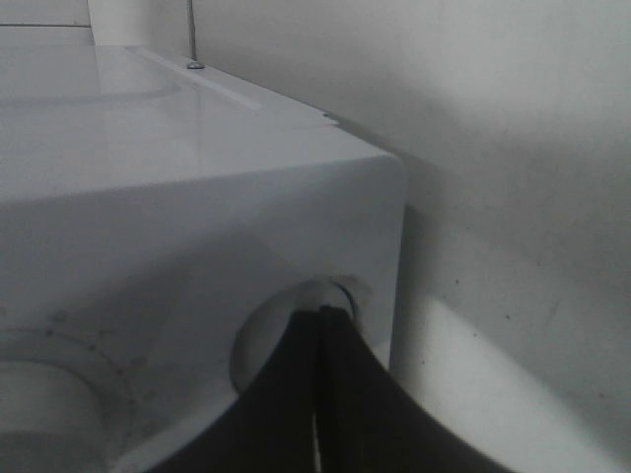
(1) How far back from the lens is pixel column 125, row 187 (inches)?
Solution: 3.6 inches
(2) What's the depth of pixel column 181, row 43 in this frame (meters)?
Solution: 0.346 meters
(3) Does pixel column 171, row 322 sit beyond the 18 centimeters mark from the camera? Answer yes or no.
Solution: no
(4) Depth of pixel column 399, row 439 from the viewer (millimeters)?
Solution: 67 millimeters
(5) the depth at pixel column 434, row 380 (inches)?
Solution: 5.8 inches
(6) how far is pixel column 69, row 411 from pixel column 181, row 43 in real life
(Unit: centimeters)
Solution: 30.8 centimeters
